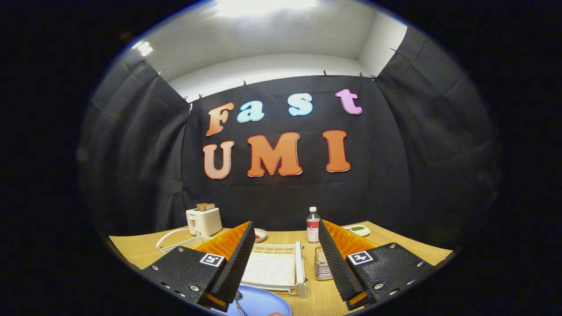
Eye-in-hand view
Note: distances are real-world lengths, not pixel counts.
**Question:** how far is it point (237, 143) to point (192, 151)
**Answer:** Looks like 43.2 cm.

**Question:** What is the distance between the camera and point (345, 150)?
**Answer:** The camera is 88.5 cm from point (345, 150).

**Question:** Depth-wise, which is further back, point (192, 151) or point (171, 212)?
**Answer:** That would be point (192, 151).

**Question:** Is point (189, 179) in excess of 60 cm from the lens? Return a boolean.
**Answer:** True

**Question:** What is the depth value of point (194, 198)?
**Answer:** Roughly 96.5 cm.

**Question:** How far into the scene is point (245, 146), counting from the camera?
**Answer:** Close to 99.6 cm.

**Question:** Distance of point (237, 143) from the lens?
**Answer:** The depth is 101.4 cm.

